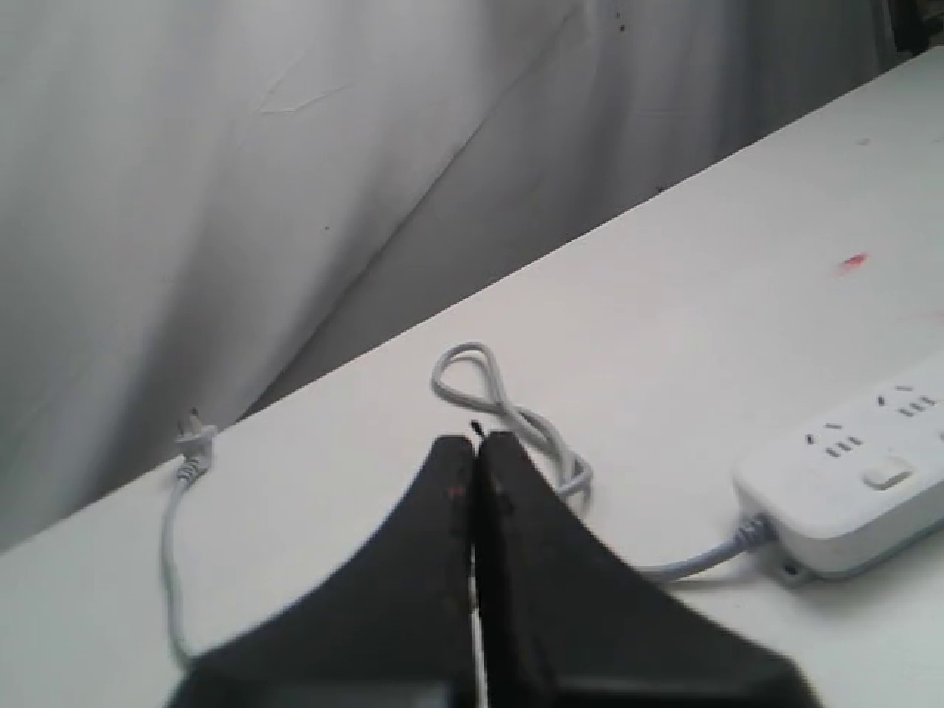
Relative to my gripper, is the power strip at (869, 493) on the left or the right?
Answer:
Right
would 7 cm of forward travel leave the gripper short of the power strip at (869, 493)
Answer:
Yes
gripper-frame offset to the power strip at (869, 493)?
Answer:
Right by 16.6 cm / down by 10.3 cm / forward by 16.1 cm
